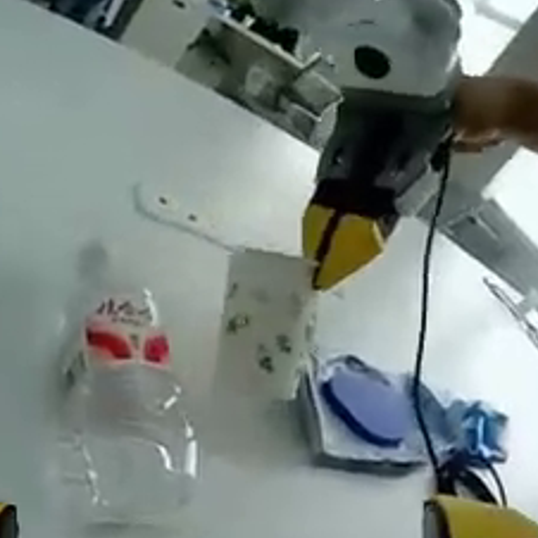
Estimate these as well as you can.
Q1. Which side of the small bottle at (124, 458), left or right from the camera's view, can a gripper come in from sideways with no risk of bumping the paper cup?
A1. left

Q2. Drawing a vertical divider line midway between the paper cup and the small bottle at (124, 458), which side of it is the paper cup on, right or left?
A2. right

